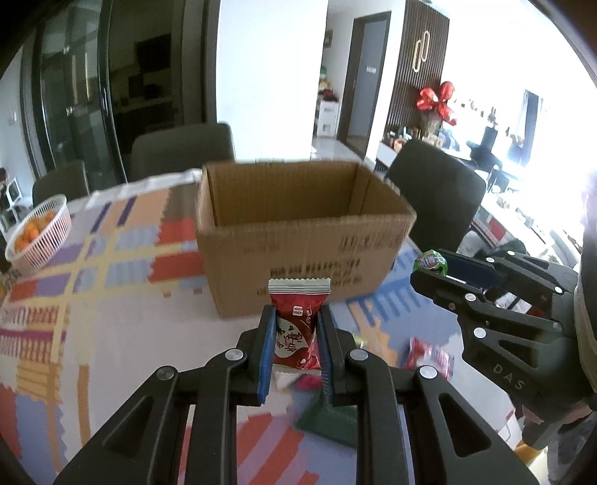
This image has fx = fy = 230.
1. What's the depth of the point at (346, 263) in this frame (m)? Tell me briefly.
Roughly 0.253 m from the viewpoint.
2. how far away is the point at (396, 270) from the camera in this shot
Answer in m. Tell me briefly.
About 0.375 m from the camera.
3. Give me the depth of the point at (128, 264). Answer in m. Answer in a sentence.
That's 0.331 m.
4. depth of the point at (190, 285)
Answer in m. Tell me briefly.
About 0.318 m from the camera.
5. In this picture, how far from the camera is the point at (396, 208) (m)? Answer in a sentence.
It's about 0.264 m away.
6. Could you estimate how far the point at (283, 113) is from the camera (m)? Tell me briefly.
Roughly 1.188 m.
